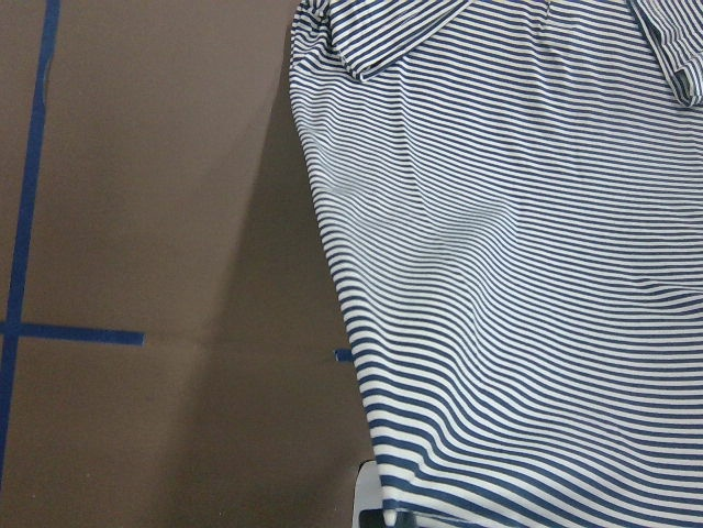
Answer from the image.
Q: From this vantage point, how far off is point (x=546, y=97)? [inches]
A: 17.2
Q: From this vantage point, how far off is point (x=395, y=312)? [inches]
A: 11.3
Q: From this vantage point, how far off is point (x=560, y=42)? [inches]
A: 17.3
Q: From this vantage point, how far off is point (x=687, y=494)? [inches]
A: 11.3
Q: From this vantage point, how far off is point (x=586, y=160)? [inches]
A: 17.3
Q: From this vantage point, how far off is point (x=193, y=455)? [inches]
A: 15.4
